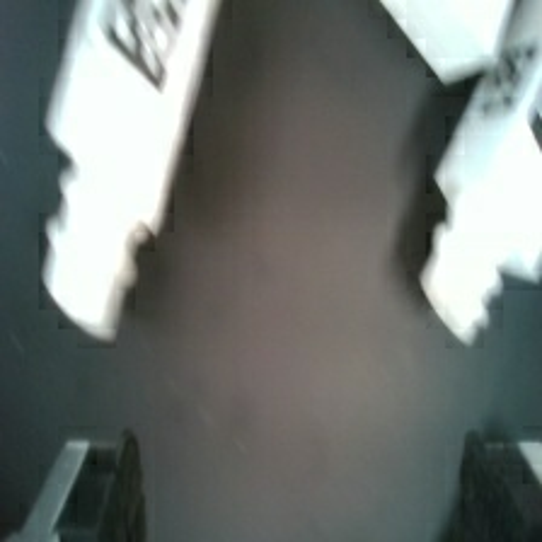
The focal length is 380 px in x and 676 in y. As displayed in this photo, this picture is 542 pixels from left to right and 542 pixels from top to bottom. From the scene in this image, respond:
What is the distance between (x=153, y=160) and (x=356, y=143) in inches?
3.39

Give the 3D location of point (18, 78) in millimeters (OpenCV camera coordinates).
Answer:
(-91, -38, 136)

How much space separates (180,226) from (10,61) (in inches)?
2.61

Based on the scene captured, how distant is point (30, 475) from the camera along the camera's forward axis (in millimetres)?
143

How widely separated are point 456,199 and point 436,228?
0.015m

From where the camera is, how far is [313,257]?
0.162 m

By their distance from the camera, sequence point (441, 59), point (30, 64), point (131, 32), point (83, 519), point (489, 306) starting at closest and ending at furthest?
point (83, 519)
point (131, 32)
point (30, 64)
point (441, 59)
point (489, 306)

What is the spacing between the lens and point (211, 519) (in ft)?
0.520

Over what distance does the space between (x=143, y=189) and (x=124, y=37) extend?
0.025 metres

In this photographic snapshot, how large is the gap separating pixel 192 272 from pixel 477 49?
11.7 cm

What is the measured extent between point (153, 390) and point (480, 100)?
0.155 meters

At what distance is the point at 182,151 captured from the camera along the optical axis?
0.148 meters

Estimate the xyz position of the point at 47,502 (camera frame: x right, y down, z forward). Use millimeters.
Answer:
(-40, 23, 68)

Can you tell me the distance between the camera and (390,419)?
0.174 m

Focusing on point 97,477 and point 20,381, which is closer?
point 97,477

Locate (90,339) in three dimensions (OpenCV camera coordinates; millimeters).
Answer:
(-70, 16, 145)

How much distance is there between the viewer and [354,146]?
0.163 meters

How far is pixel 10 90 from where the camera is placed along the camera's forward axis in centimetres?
13.5

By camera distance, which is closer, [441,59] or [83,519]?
[83,519]

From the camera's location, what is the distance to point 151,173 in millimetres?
117

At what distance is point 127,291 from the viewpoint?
14.7 cm

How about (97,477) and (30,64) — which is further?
(30,64)

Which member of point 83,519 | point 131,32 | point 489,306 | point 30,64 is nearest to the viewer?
point 83,519
